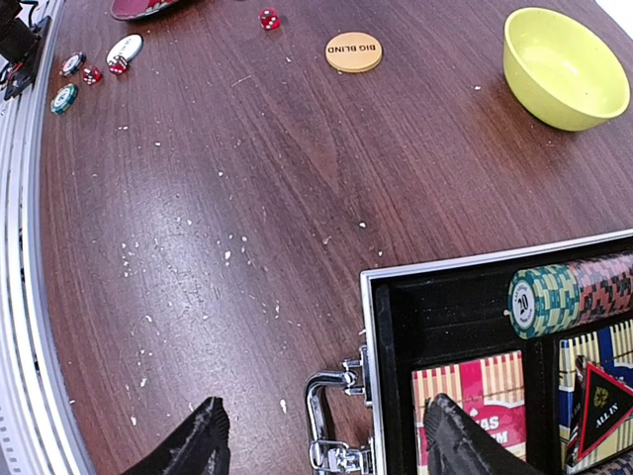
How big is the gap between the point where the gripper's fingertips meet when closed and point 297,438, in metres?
0.116

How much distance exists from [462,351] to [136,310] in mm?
218

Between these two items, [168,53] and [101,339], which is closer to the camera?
[101,339]

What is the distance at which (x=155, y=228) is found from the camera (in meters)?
0.231

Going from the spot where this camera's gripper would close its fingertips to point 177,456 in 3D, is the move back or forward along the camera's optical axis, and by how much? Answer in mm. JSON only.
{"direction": "back", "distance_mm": 33}

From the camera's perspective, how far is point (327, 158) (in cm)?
23.0

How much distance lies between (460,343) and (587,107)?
8.66 inches

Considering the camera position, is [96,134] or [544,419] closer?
[544,419]

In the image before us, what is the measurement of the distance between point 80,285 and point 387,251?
0.796 feet

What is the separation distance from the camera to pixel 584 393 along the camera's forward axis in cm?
13.6

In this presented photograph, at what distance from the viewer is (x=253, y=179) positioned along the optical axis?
0.232 metres

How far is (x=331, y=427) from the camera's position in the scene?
0.180 m

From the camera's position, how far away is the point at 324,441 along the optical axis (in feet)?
0.538

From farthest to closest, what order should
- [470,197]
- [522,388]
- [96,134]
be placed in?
[96,134]
[470,197]
[522,388]

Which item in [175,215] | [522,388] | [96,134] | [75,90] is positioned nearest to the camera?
[522,388]

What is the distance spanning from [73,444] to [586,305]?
0.382 m

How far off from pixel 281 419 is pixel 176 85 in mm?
287

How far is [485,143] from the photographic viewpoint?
22.1cm

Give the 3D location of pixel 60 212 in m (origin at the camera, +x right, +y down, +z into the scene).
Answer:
(-0.245, -0.022, 0.249)

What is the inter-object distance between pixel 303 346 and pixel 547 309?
142mm

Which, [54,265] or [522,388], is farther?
[54,265]

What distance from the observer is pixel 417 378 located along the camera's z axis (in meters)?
0.162

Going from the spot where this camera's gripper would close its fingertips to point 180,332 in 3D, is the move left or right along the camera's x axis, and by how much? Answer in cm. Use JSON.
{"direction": "left", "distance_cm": 9.7}

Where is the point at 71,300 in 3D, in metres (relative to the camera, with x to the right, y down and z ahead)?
(-0.209, 0.054, 0.223)

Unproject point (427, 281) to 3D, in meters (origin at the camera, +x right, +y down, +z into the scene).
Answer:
(0.057, 0.025, 0.173)

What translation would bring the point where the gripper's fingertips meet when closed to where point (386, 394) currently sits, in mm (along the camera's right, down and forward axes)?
(31, 25, 61)

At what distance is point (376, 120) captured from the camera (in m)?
0.235
